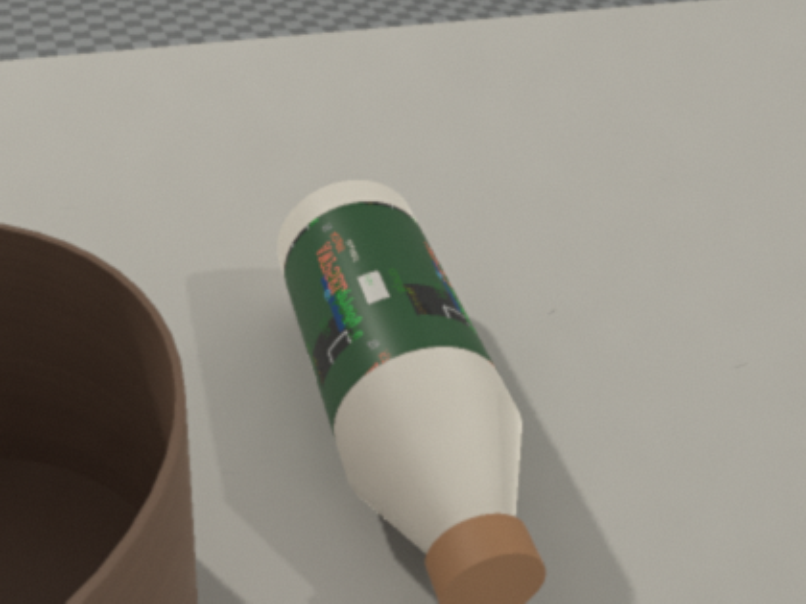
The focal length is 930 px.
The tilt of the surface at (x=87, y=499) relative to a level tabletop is 0°.
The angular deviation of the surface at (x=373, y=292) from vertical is 71°.
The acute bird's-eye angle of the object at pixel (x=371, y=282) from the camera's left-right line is 73°.
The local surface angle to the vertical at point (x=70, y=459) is 1°.
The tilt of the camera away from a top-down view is 51°.
